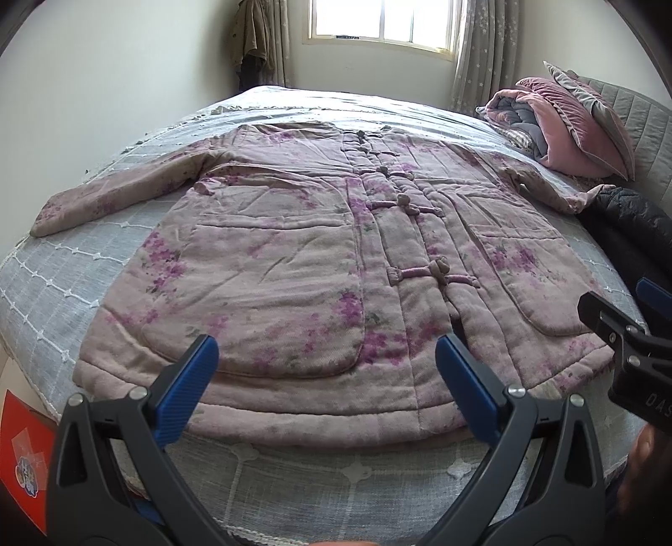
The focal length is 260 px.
From the viewpoint of this photo, the spot at [252, 204] is 0.279 meters away.
The depth at the spot at [336, 120] is 0.724 meters.
A straight line from the spot at [167, 203] to the spot at [518, 152] would be 1.159 meters long.
Between the spot at [262, 276] and the spot at [225, 437], the lens is nearest to the spot at [225, 437].
In this image, the depth of the spot at [461, 443] is roughly 0.124 meters.
